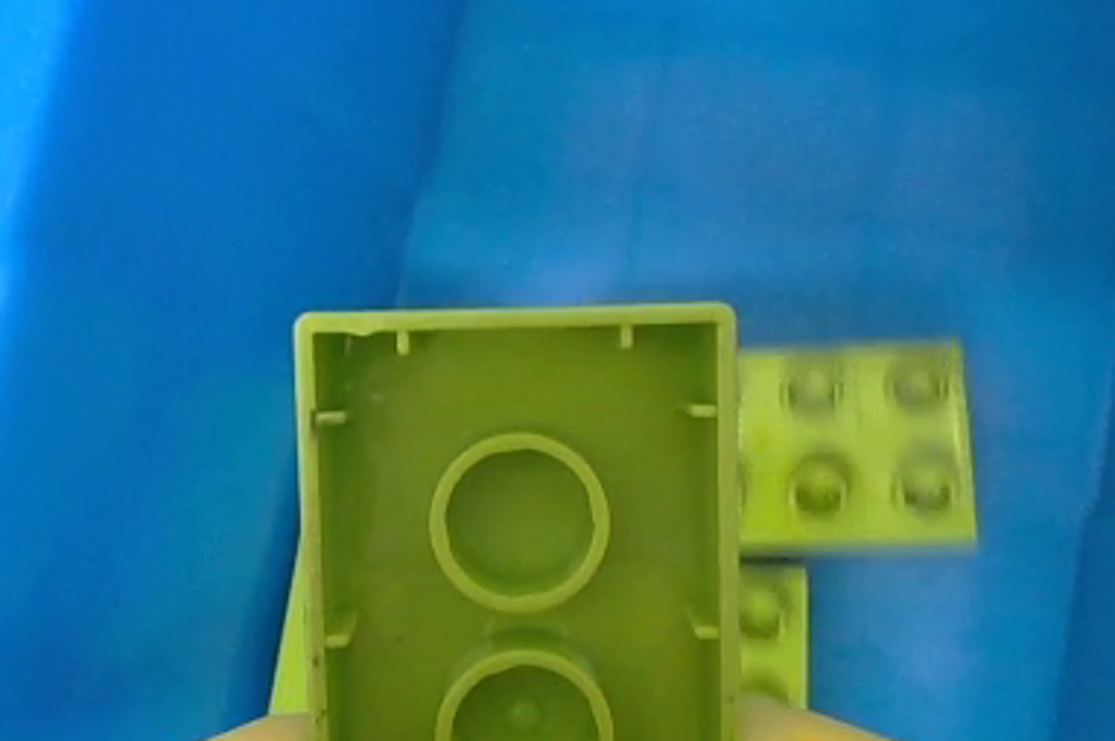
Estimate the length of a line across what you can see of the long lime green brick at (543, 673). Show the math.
Actual size ≈ 3.0 cm
Edges: (312, 677), (732, 670)
Size in pixels = √((732 - 312)² + (677 - 670)²) = 420 px
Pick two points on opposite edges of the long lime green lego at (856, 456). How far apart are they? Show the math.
Actual size ≈ 3.1 cm
Edges: (852, 349), (860, 547)
Size in pixels = √((860 - 852)² + (547 - 349)²) = 198 px
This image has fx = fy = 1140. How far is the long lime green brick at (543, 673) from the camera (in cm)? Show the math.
Distance from the camera = focal length · actual size / size in pixels = 1140 · 3.0 / 420 = 8.1 cm
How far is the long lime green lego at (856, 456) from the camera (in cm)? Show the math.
Distance from the camera = focal length · actual size / size in pixels = 1140 · 3.1 / 198 = 17.8 cm
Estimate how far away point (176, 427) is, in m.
0.149
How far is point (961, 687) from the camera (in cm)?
18.8
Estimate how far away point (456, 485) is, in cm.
8.3
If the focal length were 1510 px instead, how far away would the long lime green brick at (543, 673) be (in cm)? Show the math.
Distance from the camera = focal length · actual size / size in pixels = 1510 · 3.0 / 420 = 10.8 cm
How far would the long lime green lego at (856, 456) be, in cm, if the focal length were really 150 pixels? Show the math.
Distance from the camera = focal length · actual size / size in pixels = 150 · 3.1 / 198 = 2.3 cm
